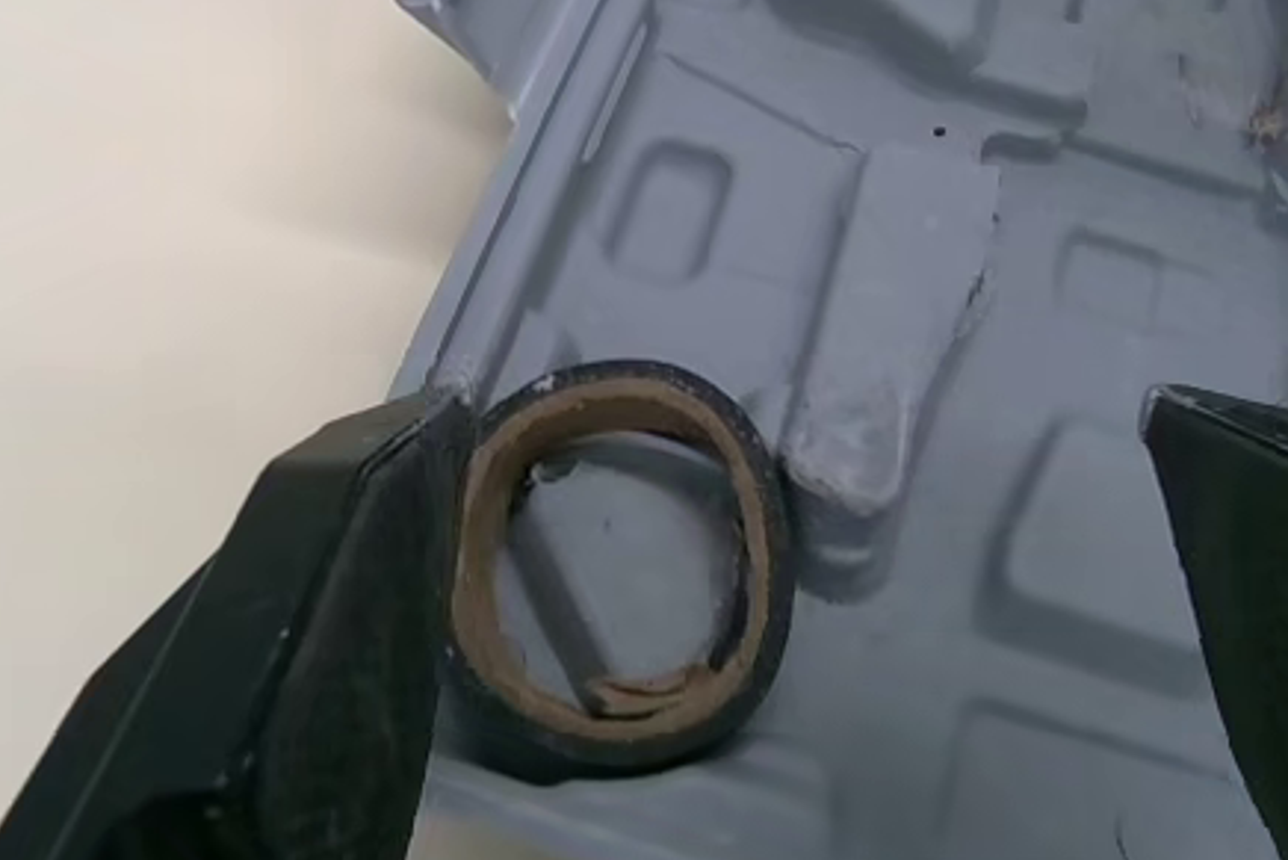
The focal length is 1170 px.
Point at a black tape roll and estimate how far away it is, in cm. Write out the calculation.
Location: (645, 722)
Edge pixels: (620, 362), (620, 772)
Size in the image = 772 − 362 = 410 px
True size ≈ 4.4 cm
Depth = focal length × true size ÷ size in the image = 1170 × 4.4 ÷ 410 = 12.6 cm
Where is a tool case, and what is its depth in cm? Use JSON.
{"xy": [1026, 57], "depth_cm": 17.1}
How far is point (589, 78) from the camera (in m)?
0.155
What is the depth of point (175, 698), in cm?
6.0
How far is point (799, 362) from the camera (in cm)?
14.4
